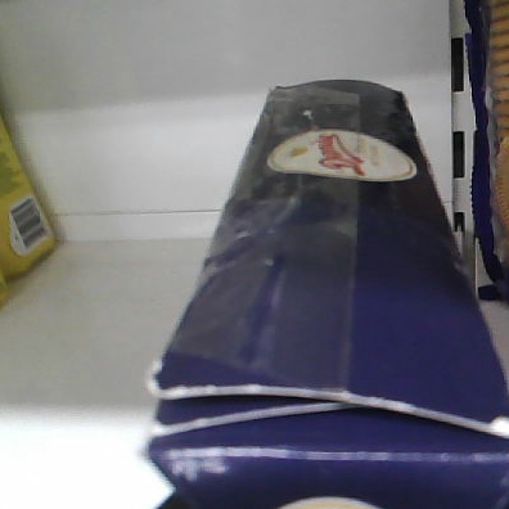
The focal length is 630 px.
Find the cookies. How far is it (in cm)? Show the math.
Location: (337, 320)
Endpoints: (153, 430), (479, 306)
Size in the image = √((479 − 153)² + (430 − 306)²) = 349 px
True size ≈ 4.2 cm
Depth = focal length × true size / size in the image = 630 × 4.2 / 349 = 7.6 cm
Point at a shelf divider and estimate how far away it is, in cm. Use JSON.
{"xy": [459, 154], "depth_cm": 36.3}
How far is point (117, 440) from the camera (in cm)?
25.1
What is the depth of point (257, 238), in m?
0.09
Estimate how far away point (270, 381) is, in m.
0.07
